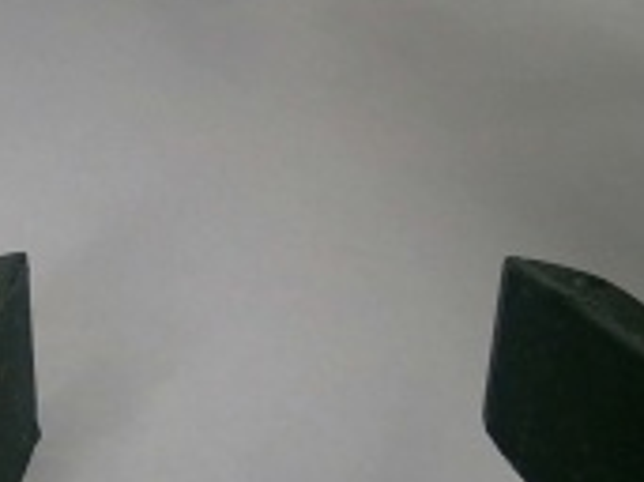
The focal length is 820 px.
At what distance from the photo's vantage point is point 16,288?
0.09 m

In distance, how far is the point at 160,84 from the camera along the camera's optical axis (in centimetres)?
19.3

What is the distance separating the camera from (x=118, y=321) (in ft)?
0.51

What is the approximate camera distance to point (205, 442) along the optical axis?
15.3cm

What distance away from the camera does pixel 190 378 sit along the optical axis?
0.16 meters

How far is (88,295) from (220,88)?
71mm

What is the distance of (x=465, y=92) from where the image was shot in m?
0.26

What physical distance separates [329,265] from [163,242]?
1.65 inches

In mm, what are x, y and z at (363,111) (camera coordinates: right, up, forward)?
(10, 34, 227)

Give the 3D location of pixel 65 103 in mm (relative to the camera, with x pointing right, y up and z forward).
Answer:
(-56, 30, 174)

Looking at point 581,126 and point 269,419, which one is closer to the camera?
point 269,419

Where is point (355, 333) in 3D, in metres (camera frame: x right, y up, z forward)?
(0.007, -0.021, 0.187)

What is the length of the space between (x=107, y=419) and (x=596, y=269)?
0.517ft

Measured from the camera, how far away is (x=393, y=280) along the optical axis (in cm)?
20.1

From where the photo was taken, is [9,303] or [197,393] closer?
[9,303]

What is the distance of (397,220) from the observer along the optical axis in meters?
0.21

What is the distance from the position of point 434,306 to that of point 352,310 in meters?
0.03

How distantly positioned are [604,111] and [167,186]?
0.17 m

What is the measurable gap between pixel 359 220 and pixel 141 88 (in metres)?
0.06

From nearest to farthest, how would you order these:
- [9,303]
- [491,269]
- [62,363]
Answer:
1. [9,303]
2. [62,363]
3. [491,269]

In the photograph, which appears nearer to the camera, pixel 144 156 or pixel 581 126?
pixel 144 156

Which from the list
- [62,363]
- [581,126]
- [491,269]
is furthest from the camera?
[581,126]

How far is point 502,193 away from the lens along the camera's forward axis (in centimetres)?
24.3
